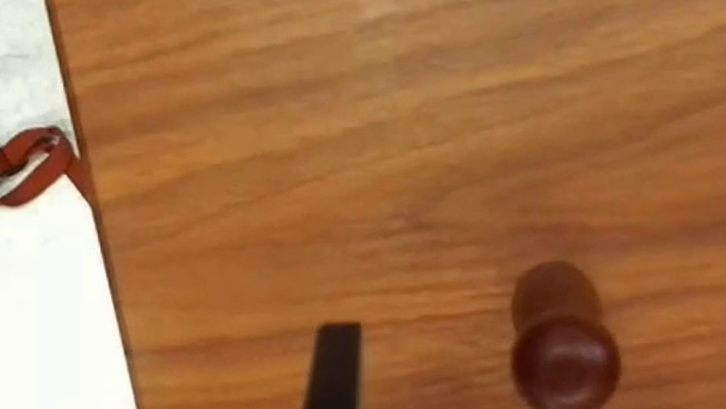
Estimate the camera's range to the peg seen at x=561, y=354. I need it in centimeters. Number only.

18.2

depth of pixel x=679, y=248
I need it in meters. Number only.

0.216

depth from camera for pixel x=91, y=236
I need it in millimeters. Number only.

1091

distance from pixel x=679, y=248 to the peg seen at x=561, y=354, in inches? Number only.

2.0

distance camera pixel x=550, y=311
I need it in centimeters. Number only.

19.9

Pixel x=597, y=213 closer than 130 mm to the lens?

no

